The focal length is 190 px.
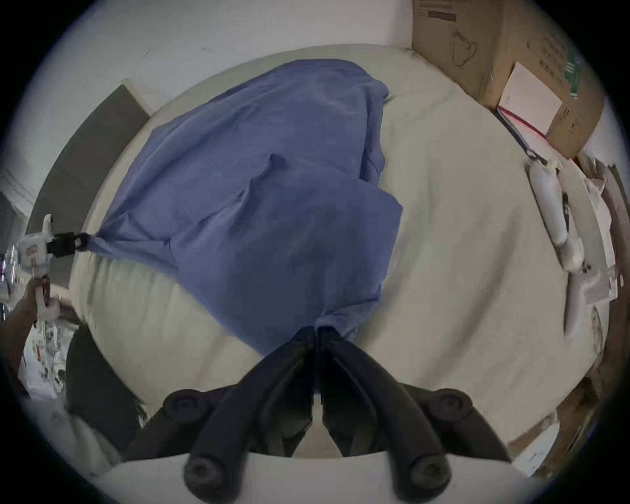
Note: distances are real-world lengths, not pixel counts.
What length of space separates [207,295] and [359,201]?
15.4 cm

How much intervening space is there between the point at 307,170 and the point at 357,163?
0.167 ft

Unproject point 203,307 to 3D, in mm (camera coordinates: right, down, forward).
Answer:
(-100, 50, 145)

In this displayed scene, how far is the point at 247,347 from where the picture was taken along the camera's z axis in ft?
0.431

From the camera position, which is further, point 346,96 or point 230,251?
point 346,96

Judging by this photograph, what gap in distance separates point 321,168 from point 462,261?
15.4cm

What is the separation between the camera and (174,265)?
160 millimetres

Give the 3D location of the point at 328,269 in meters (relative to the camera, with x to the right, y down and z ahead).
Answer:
(0.010, 0.013, 0.140)

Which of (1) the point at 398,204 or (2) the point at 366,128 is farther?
(2) the point at 366,128

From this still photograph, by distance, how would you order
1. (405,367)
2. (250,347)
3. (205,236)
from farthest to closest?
(205,236) > (250,347) > (405,367)

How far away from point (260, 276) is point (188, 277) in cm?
7.7

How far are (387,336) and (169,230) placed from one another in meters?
0.246

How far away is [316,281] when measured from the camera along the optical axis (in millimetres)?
138

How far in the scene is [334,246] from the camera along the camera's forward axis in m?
0.144

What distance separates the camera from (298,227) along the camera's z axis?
15.4 centimetres

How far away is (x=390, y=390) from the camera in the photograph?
0.164 ft

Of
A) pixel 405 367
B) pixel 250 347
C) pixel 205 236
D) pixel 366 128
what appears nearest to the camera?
pixel 405 367

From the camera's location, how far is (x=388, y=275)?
13.4 centimetres

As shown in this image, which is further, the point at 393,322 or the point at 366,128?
the point at 366,128

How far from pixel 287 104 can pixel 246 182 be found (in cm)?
14.4

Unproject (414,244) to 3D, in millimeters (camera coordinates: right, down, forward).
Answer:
(81, -6, 138)

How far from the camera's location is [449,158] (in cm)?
16.0

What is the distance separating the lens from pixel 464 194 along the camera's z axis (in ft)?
0.473
